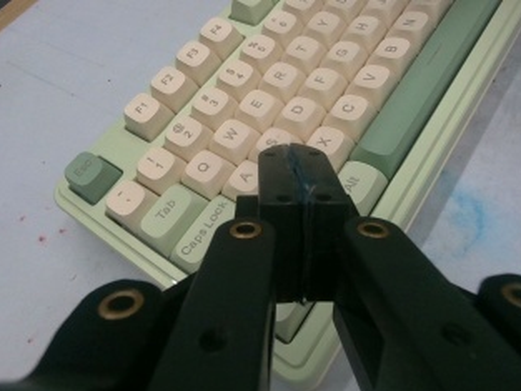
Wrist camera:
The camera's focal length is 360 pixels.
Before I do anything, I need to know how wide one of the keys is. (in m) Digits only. 0.015
